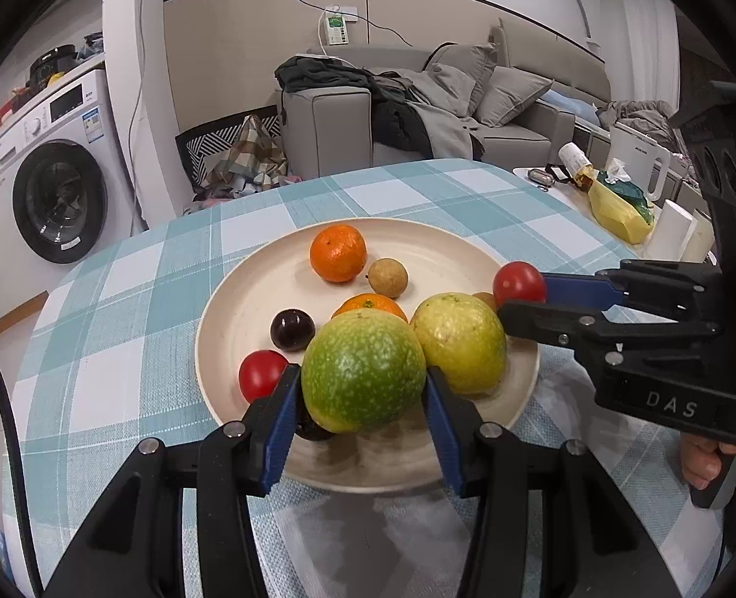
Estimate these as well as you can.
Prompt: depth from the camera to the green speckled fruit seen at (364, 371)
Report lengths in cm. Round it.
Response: 9 cm

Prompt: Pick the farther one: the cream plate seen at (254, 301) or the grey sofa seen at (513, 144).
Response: the grey sofa

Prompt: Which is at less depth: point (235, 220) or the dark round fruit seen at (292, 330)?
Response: the dark round fruit seen at (292, 330)

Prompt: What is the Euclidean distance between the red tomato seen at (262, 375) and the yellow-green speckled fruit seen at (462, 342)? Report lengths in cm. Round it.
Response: 9 cm

